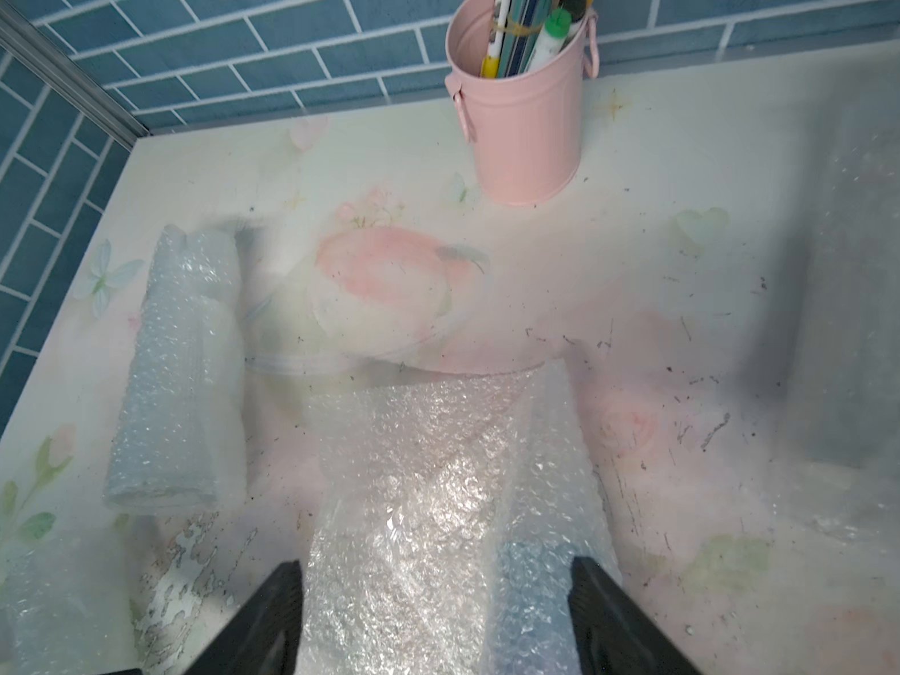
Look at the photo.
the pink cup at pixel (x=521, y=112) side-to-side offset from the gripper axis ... right: 6 cm
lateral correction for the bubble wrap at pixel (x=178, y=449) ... left
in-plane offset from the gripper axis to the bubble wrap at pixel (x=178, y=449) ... left: 18 cm, then down: 9 cm
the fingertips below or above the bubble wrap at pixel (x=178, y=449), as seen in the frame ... below
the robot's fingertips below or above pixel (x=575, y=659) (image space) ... above
